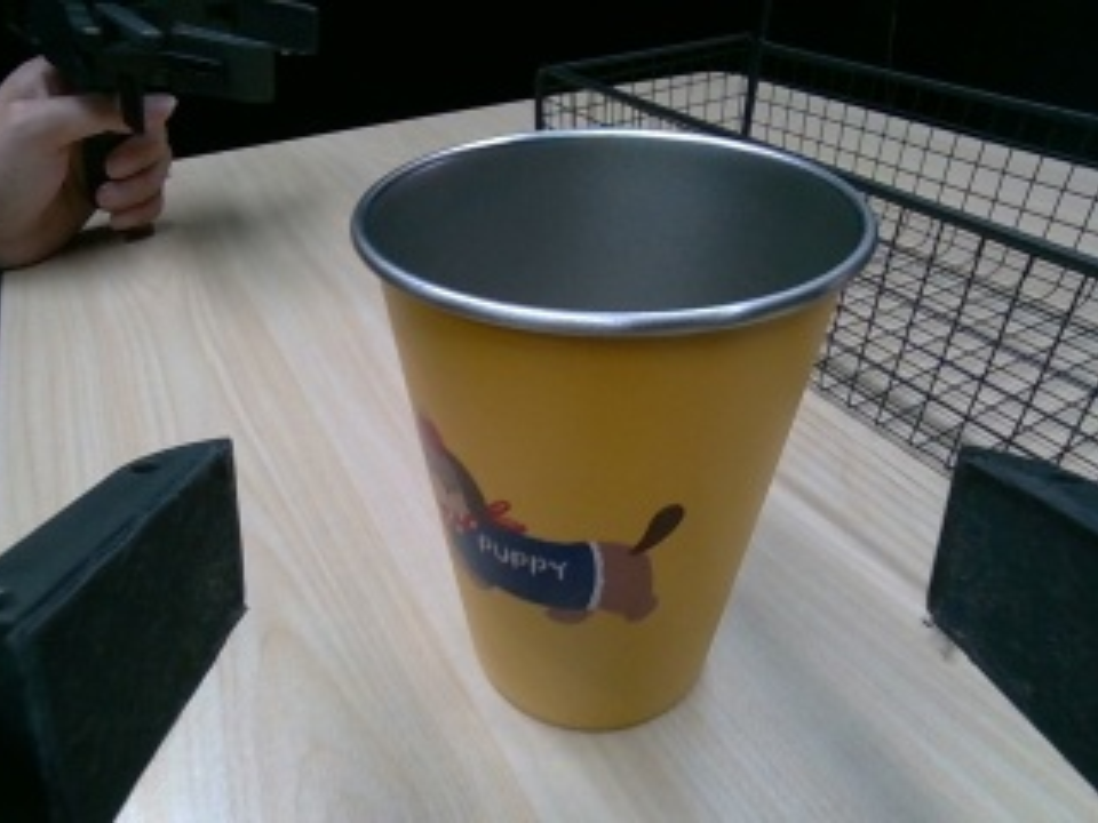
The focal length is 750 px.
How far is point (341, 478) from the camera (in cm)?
24.3
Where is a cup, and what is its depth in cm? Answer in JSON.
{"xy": [615, 265], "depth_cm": 17.0}
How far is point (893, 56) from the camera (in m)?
1.471
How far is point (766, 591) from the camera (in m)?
0.199
